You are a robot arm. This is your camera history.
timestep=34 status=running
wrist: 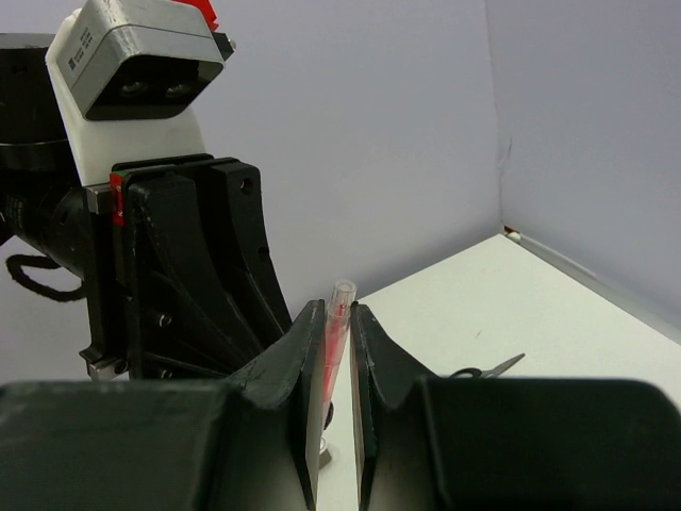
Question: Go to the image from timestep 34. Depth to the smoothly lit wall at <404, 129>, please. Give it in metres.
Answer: 0.682 meters

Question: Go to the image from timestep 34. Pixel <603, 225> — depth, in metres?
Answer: 0.610 meters

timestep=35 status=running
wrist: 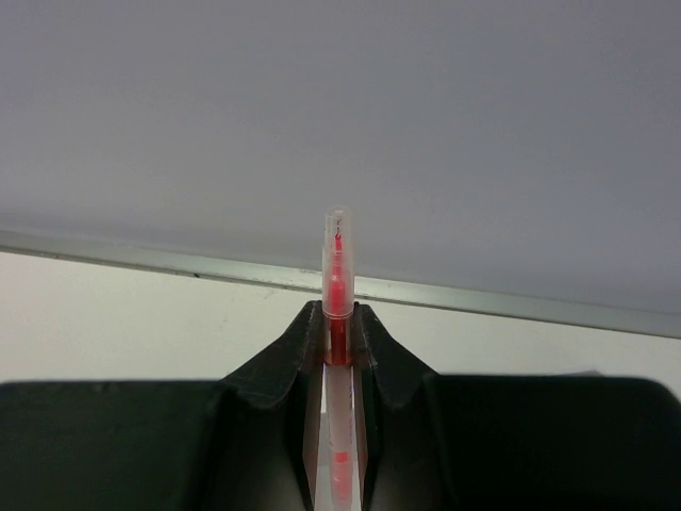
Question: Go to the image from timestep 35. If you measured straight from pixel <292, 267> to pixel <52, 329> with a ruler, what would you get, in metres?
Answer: 0.252 meters

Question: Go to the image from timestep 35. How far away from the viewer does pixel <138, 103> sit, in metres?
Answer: 0.280 meters

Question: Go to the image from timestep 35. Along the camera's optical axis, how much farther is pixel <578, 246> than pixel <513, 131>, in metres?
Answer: 0.074 meters

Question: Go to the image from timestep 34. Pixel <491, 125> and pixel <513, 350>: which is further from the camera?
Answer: Pixel <491, 125>

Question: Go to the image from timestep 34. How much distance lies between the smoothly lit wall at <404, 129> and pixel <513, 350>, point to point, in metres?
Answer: 0.378 meters

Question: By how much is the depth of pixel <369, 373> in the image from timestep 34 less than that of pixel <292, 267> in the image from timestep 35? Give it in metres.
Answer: 0.344 meters

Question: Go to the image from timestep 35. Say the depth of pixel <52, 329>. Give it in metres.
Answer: 0.422 meters

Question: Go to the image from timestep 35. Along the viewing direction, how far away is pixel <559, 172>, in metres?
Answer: 0.251 meters

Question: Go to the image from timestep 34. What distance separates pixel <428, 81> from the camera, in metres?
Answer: 0.659 meters

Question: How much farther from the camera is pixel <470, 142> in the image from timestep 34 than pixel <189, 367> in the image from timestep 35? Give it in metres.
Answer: 0.363 meters

